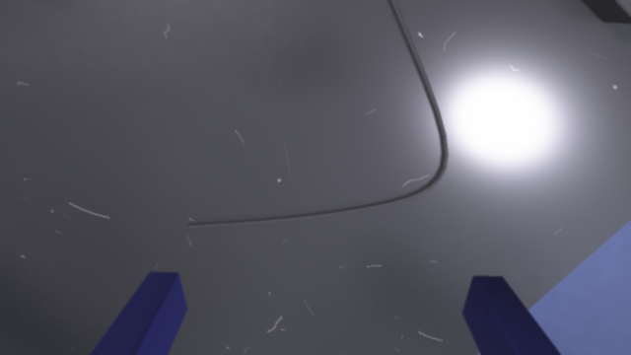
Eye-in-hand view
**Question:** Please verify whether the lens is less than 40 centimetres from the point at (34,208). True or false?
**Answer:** True

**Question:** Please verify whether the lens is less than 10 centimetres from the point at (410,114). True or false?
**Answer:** False

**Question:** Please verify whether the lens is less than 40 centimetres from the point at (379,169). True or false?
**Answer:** True

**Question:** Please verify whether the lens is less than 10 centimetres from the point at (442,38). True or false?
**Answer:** False

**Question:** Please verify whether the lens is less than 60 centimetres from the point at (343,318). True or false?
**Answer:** True

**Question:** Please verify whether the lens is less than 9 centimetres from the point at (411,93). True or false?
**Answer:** False

